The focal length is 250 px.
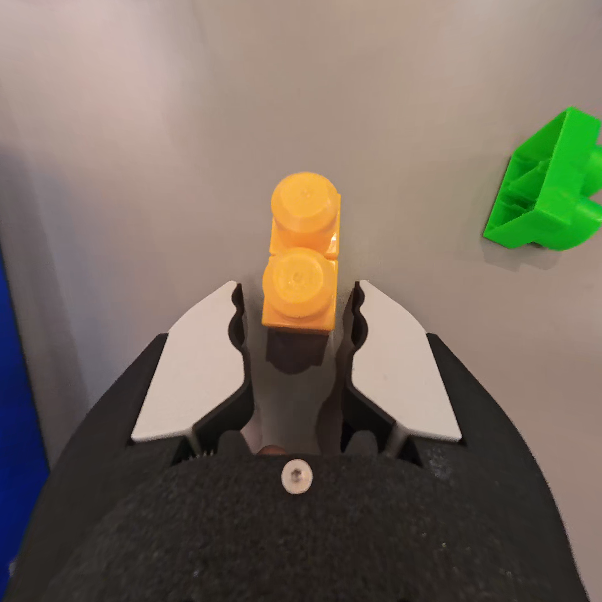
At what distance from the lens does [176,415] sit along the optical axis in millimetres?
64

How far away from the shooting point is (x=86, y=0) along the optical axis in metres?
0.201

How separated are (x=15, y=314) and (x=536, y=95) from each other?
0.360 meters

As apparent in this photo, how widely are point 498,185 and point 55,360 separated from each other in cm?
28.6

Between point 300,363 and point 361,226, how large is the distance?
9.0 cm

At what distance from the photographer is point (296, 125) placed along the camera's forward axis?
17.1 centimetres

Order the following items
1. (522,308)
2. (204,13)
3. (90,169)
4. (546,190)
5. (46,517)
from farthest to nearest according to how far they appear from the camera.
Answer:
1. (204,13)
2. (90,169)
3. (522,308)
4. (546,190)
5. (46,517)

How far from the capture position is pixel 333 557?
0.040m

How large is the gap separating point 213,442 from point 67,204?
193 millimetres

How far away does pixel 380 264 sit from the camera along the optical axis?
0.492 feet

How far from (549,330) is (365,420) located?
0.138 metres

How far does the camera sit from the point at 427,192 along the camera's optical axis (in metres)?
0.158

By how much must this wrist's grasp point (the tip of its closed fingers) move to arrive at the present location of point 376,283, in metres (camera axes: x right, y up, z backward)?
(0.045, 0.001, -0.005)

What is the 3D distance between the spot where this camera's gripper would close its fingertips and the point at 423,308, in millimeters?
72

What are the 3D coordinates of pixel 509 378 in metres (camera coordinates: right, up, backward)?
(0.111, -0.041, -0.134)

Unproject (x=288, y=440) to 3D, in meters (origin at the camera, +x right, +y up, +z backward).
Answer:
(-0.006, -0.074, -0.133)

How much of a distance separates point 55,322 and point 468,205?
260 mm

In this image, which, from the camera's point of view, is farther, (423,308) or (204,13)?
(204,13)

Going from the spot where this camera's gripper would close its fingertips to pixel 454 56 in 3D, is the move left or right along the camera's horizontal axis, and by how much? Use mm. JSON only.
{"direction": "right", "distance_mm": 108}

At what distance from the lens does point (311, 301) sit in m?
0.090

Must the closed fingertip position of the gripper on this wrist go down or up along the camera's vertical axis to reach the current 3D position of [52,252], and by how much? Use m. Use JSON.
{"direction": "up", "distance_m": 0.021}

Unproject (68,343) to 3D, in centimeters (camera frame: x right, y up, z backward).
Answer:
(-13.7, -2.5, -14.9)

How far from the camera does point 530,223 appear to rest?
0.125 meters

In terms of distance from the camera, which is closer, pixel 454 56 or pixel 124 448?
pixel 124 448

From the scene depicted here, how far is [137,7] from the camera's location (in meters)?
0.198

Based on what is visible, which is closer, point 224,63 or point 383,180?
point 383,180

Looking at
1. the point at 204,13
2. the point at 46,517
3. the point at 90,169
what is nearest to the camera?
the point at 46,517
